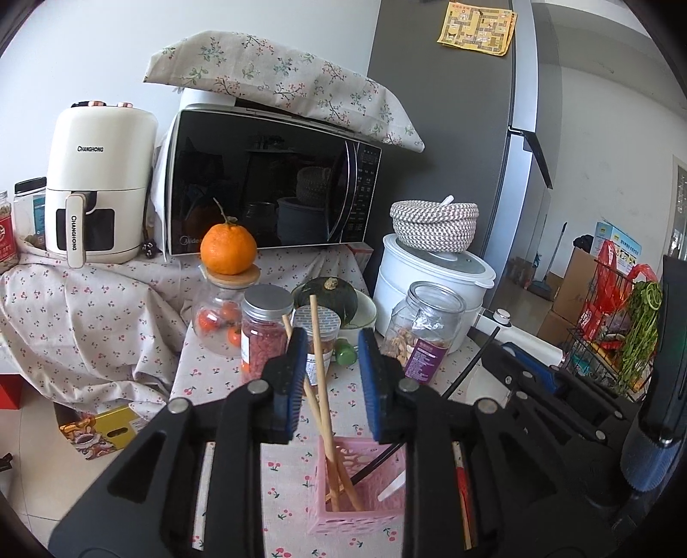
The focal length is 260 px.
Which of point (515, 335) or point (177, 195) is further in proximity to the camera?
point (515, 335)

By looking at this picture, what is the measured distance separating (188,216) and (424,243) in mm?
401

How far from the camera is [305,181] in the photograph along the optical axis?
495 millimetres

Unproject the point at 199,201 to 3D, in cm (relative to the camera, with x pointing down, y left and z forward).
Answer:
(-11.2, 21.5, 38.2)

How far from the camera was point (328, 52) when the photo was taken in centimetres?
67.5

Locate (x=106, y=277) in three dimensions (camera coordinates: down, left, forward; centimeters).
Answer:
(1.3, 38.9, 33.2)

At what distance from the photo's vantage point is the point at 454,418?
66 millimetres

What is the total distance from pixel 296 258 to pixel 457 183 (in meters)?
0.455

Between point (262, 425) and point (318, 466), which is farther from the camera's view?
point (318, 466)

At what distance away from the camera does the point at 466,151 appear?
57.3cm

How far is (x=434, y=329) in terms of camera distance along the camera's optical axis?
12.67 inches

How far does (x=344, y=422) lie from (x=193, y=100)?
52.5cm

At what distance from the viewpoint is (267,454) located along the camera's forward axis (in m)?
0.240

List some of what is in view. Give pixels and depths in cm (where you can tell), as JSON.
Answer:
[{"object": "cherry-print counter", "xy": [279, 493], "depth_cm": 19.6}, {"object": "black stick", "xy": [474, 361]}, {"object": "orange", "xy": [227, 249], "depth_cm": 33.2}, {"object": "air fryer", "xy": [101, 184]}, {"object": "pink holder", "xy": [358, 485]}, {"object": "microwave", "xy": [266, 184], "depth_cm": 44.9}]

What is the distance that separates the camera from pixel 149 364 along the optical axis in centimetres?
39.1

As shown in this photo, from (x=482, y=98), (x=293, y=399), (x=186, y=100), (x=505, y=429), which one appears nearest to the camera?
(x=505, y=429)

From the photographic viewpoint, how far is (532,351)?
14.23 inches

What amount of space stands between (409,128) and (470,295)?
0.392 meters
